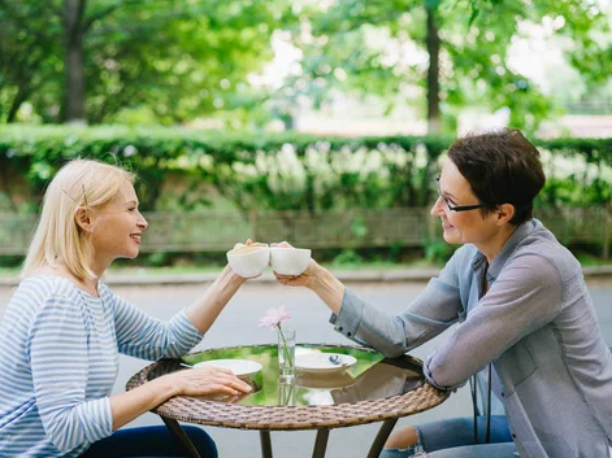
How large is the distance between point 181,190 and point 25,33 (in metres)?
6.21

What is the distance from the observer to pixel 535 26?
11682 millimetres

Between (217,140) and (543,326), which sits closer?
(543,326)

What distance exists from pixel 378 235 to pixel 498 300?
823 cm

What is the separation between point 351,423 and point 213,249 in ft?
27.1

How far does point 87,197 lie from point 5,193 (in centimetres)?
836

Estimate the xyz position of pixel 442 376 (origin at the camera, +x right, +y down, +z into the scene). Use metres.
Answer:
(0.40, 0.43, 2.46)

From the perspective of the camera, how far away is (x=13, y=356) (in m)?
2.31

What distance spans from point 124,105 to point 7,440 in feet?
47.1

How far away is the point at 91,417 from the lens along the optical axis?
2.22 metres

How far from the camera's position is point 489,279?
261 cm

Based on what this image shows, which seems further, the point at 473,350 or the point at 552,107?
the point at 552,107

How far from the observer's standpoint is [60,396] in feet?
7.27

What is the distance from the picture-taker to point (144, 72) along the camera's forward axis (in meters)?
16.0

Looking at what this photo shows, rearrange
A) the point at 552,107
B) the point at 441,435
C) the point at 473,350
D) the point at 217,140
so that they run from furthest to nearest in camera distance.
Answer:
1. the point at 552,107
2. the point at 217,140
3. the point at 441,435
4. the point at 473,350

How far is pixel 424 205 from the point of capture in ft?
35.7

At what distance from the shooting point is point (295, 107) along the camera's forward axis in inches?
443

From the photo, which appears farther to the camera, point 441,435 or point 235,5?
point 235,5

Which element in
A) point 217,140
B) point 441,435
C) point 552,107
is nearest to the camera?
point 441,435

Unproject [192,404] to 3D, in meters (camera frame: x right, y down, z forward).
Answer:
(-0.32, 0.49, 2.35)

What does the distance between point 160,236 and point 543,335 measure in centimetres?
811

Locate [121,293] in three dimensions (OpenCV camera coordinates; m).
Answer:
(-1.96, 0.69, 8.93)

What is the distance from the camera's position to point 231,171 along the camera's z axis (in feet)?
34.3
